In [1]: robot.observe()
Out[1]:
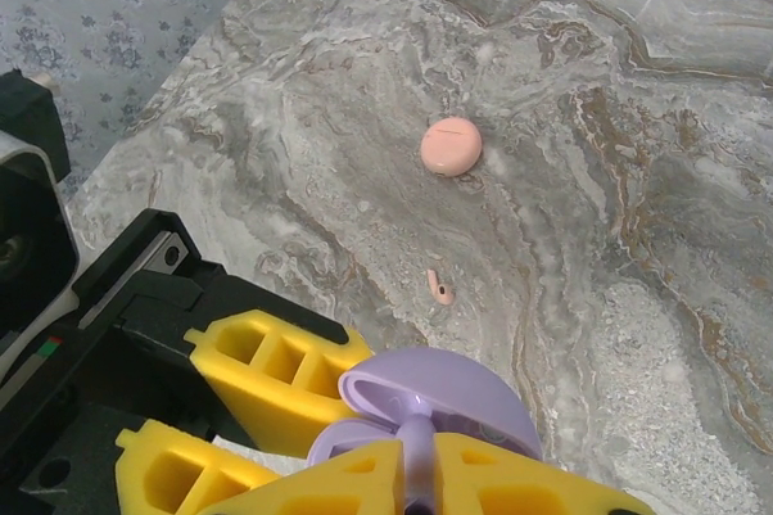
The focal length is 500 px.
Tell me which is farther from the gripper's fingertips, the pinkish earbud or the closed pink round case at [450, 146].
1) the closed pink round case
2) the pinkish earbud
1) the closed pink round case
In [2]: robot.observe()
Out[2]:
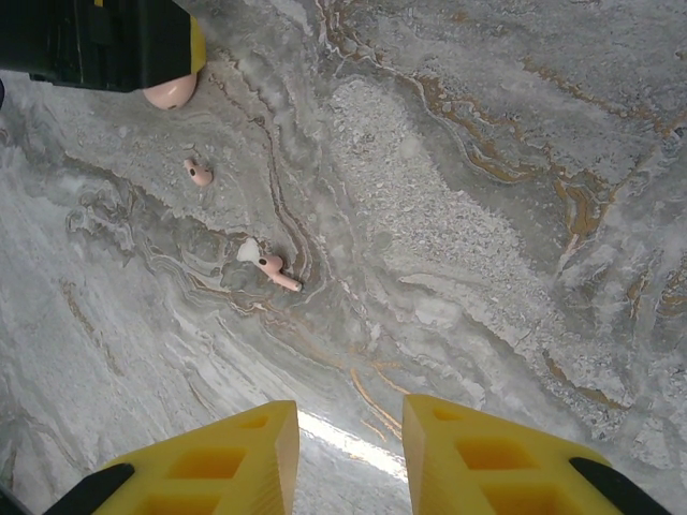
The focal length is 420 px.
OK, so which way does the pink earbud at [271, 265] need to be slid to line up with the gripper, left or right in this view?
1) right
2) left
1) right
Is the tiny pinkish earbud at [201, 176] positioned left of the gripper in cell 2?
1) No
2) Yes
2) Yes
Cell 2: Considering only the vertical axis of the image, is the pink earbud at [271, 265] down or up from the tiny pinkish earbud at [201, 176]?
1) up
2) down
2) down
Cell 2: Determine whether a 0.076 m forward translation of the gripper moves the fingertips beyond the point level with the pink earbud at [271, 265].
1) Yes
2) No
2) No
